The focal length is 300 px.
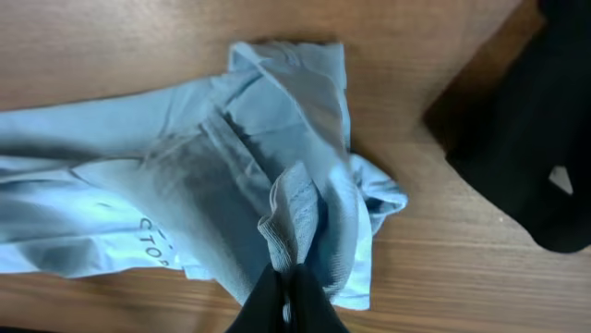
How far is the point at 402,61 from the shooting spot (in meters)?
0.191

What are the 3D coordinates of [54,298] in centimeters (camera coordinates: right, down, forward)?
(-33.5, 18.6, 41.6)

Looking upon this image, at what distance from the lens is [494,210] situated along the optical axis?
9.21 inches

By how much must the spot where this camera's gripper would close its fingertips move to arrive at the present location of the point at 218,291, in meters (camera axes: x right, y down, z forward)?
(-0.086, 0.111, 0.249)

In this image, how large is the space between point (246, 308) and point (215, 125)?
0.587ft

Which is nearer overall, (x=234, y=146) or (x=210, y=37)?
(x=210, y=37)

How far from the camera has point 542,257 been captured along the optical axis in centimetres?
24.9

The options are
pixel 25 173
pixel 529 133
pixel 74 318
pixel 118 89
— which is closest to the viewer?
pixel 529 133

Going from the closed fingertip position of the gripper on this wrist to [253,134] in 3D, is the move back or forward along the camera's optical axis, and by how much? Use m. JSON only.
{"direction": "forward", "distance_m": 0.124}

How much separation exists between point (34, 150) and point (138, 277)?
0.179 m

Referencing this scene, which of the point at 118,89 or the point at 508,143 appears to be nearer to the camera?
the point at 508,143

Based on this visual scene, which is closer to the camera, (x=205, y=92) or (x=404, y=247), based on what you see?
(x=205, y=92)

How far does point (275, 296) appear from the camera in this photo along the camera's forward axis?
6.9cm

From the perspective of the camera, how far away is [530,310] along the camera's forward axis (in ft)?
0.919

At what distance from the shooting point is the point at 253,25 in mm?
195

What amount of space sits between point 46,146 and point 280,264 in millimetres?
293

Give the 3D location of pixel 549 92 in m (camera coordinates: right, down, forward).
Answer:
(0.145, -0.041, 0.167)

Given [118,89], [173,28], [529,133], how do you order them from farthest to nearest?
1. [118,89]
2. [173,28]
3. [529,133]

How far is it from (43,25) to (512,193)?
1.188 feet

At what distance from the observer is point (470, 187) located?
0.226 metres

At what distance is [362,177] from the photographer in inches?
8.49

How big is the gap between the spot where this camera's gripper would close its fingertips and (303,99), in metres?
0.111

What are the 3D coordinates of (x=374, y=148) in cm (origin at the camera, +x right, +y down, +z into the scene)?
(6.1, -1.3, 22.4)

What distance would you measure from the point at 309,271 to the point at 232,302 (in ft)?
1.005

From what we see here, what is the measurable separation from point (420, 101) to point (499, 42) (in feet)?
0.176

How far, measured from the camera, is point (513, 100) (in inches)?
6.63

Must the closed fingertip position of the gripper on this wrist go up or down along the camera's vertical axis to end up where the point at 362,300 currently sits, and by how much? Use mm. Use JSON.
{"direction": "down", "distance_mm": 89}
